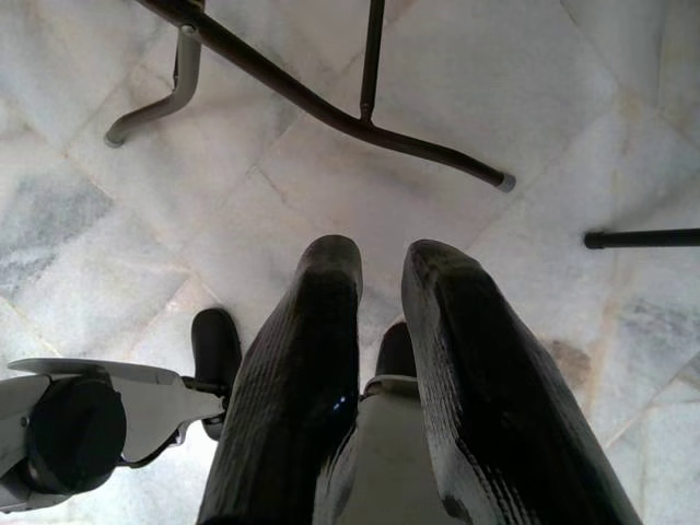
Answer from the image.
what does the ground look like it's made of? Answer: pale marble tiles
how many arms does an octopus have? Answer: an octopus has eight arms.
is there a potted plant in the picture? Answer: no, there isn't one
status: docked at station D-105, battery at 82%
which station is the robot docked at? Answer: station D-105
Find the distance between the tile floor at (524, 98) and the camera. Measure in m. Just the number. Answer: 0.666
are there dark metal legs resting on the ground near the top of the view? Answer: yes, there are dark tubular metal legs near the top.
